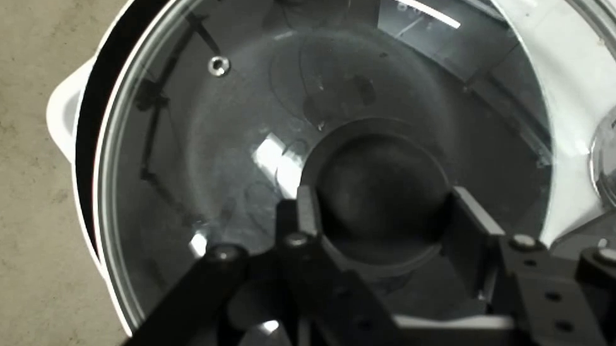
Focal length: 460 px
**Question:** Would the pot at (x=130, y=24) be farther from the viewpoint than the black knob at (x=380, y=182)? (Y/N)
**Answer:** Y

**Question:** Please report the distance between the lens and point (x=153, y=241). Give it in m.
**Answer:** 0.222

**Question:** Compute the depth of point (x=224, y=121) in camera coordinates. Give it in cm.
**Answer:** 21.9

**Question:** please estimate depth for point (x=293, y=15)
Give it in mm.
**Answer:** 218

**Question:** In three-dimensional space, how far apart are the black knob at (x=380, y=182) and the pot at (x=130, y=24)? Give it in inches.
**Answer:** 6.0

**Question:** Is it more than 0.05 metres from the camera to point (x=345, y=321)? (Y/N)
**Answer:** Y

